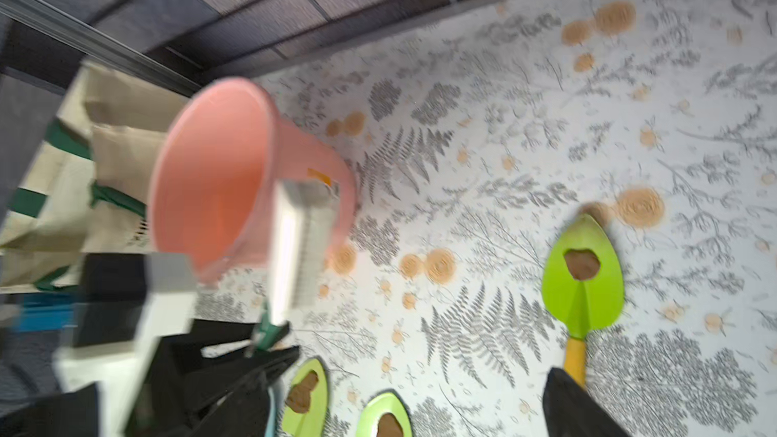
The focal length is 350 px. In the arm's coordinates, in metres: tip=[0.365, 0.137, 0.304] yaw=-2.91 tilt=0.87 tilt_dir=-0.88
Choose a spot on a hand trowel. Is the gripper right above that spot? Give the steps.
Hand trowel: at (303, 418)
Where the gripper would land: (543, 327)
Error right in the picture ≈ -0.307 m
Error up in the picture ≈ -0.117 m
Picture right, in the arm's axes = (cos(yaw), sin(yaw)) = (cos(-2.91), sin(-2.91)) = (-0.973, -0.230)
Picture up, in the arm's axes = (-sin(yaw), cos(yaw)) = (0.230, -0.973)
Move = error right × picture right + error up × picture up = -0.307 × (-0.973, -0.230) + (-0.117) × (0.230, -0.973) = (0.272, 0.184) m
New position = tip + move = (0.365, 0.137) + (0.272, 0.184) = (0.637, 0.321) m
Length of the move = √(0.272² + 0.184²) = 0.328 m
Lined up (within 0.02 m)? 0.328 ≥ 0.02, so no
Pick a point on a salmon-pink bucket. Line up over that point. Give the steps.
Salmon-pink bucket: at (231, 148)
Where the gripper would land: (543, 327)
Error right in the picture ≈ -0.355 m
Error up in the picture ≈ 0.204 m
Picture right, in the arm's axes = (cos(yaw), sin(yaw)) = (cos(-2.91), sin(-2.91)) = (-0.973, -0.230)
Picture up, in the arm's axes = (-sin(yaw), cos(yaw)) = (0.230, -0.973)
Move = error right × picture right + error up × picture up = -0.355 × (-0.973, -0.230) + 0.204 × (0.230, -0.973) = (0.392, -0.117) m
New position = tip + move = (0.365, 0.137) + (0.392, -0.117) = (0.757, 0.020) m
Length of the move = √(0.392² + (-0.117)²) = 0.409 m
Lined up before moving (within 0.02 m)? 0.409 ≥ 0.02, so no
